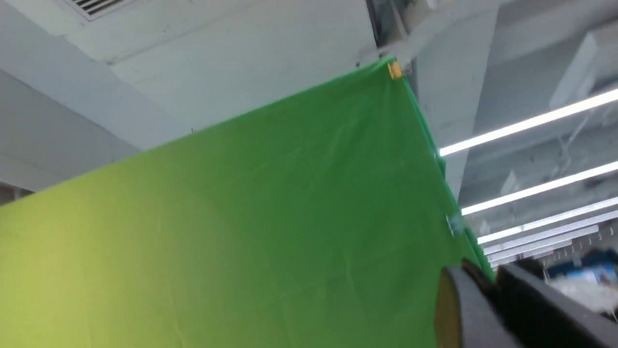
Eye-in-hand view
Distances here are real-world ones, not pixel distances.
The segment joining point (139, 124) and point (92, 82) has a length of 0.3 m.
The depth of point (139, 124) exceeds that of point (140, 75) by 0.6 m.
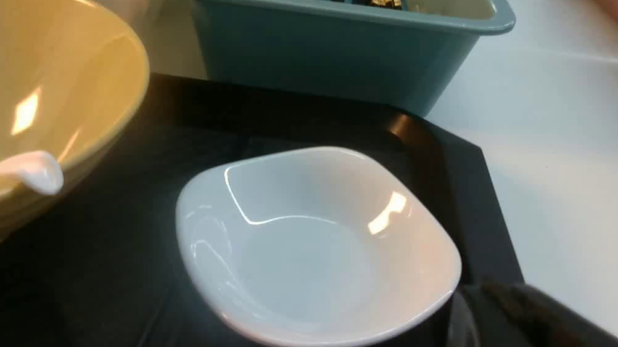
The segment joining point (578, 161) and point (542, 81) has a length of 0.1 m.
The depth of point (432, 114) exceeds that of point (4, 344) by 0.2 m.
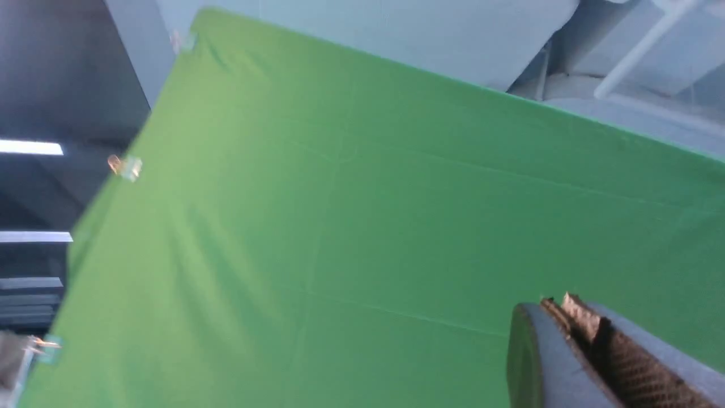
The segment joining point (662, 267) and point (620, 32) has a length of 1.4 m.
The depth of point (669, 109) exceeds that of point (596, 348) by 1.8 m.
